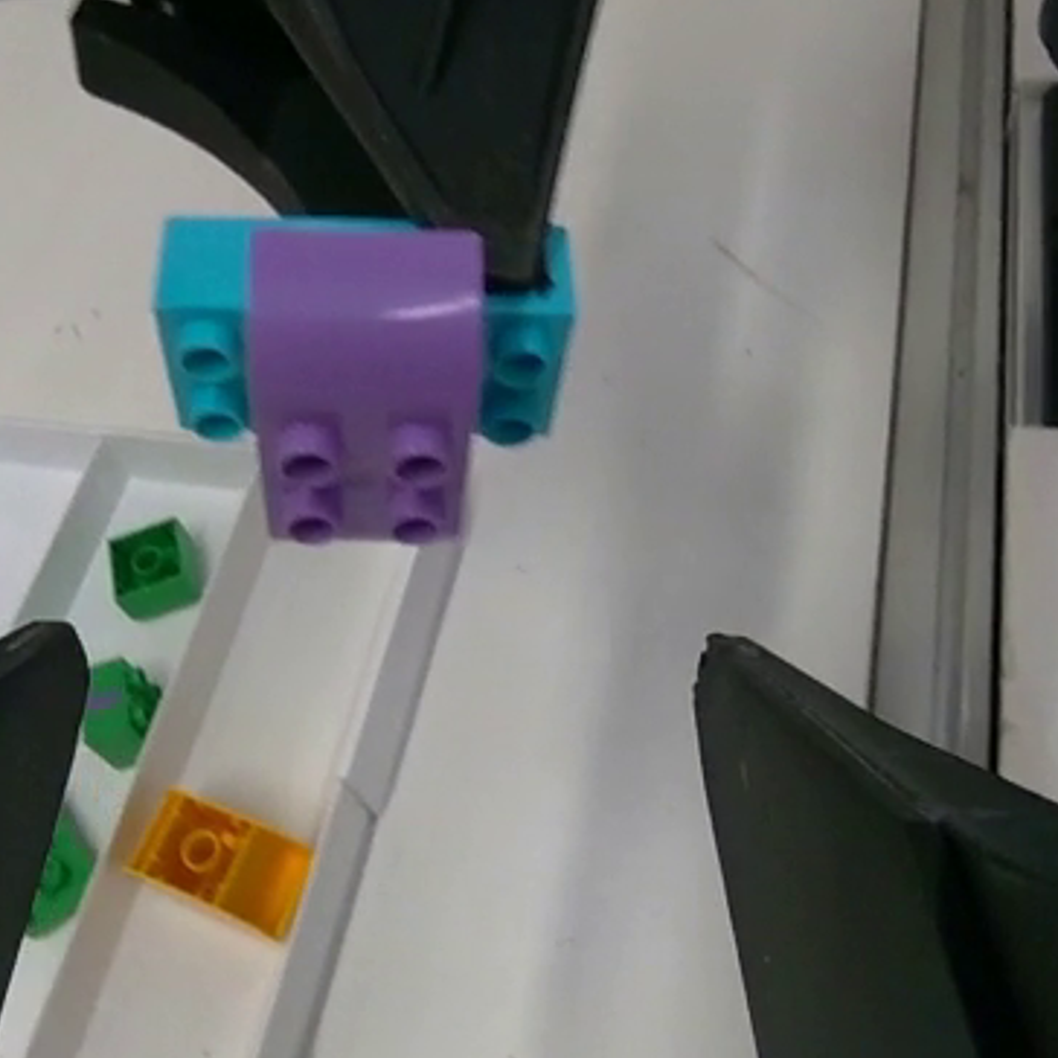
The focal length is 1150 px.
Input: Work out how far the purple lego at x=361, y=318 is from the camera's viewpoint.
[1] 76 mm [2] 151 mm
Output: 2
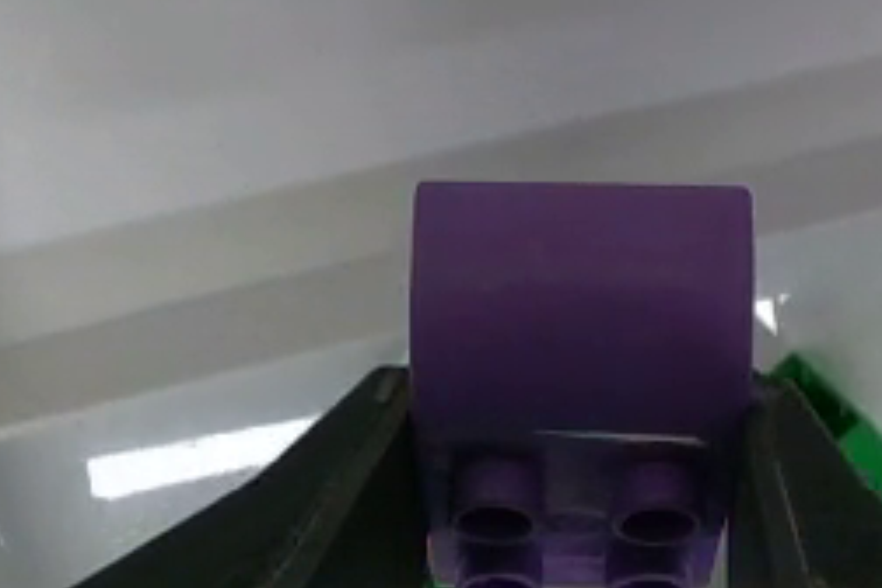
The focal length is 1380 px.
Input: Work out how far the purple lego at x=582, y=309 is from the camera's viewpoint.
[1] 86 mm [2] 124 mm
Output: 2
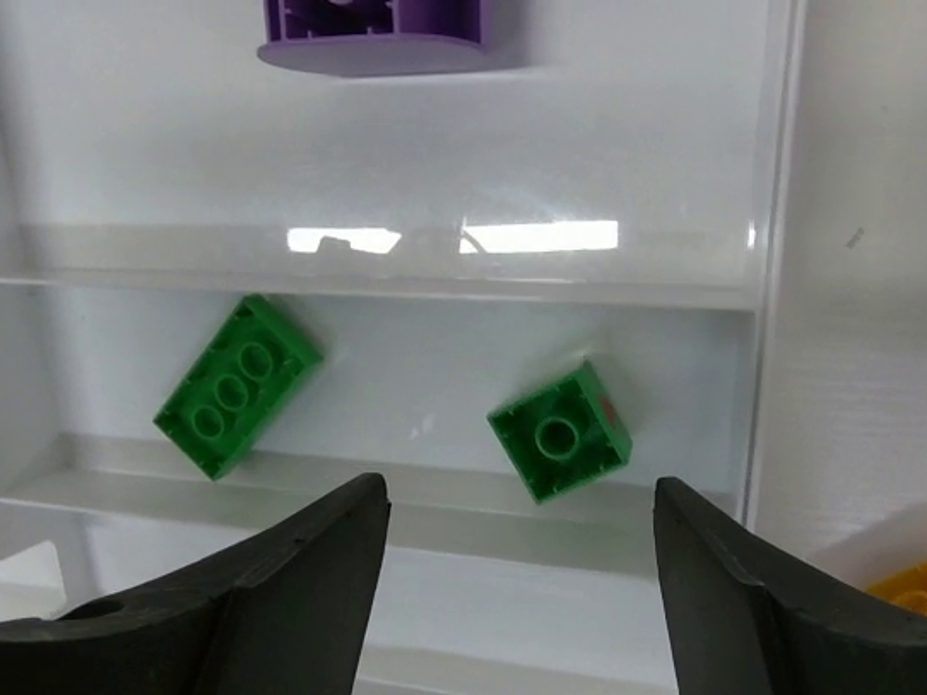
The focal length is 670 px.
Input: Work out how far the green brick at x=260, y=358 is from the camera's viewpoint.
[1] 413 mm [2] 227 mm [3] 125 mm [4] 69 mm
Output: 2
